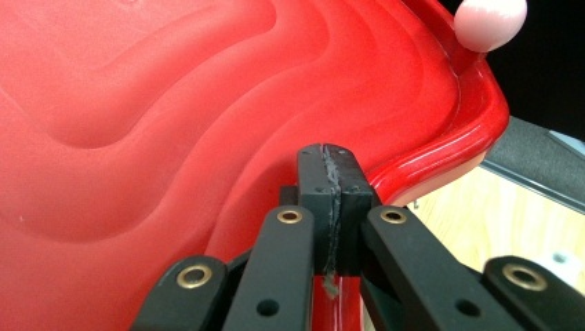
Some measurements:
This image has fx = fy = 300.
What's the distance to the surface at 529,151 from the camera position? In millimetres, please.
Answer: 1442 millimetres
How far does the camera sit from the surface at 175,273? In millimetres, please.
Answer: 60 millimetres
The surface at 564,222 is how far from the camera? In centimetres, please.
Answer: 45.3 centimetres
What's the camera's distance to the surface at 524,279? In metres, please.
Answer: 0.058 metres
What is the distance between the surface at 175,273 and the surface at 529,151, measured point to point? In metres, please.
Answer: 1.813 metres
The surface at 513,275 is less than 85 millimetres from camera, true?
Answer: yes
